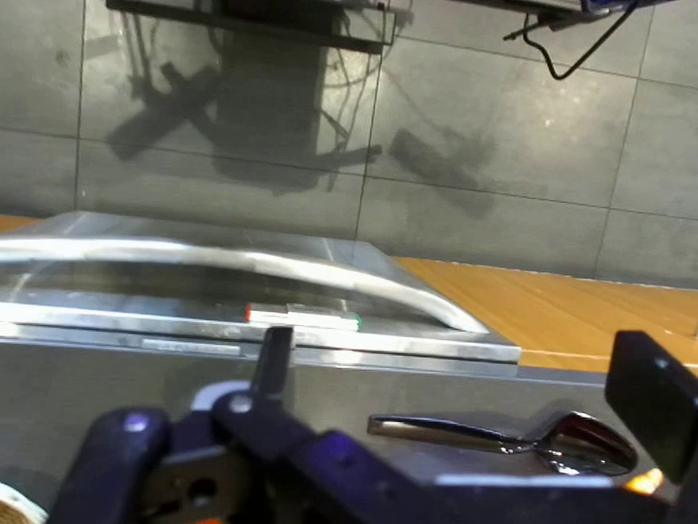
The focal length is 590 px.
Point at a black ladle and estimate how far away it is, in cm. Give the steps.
Location: (579, 446)
Opposite edges: (383, 436), (631, 445)
Size in the image = √((631 − 383)² + (445 − 436)²) = 248 px
True size ≈ 21.0 cm
Depth = focal length × true size ÷ size in the image = 590 × 21.0 ÷ 248 = 50.0 cm
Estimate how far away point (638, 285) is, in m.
1.423
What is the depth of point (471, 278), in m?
1.200
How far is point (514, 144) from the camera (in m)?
1.386
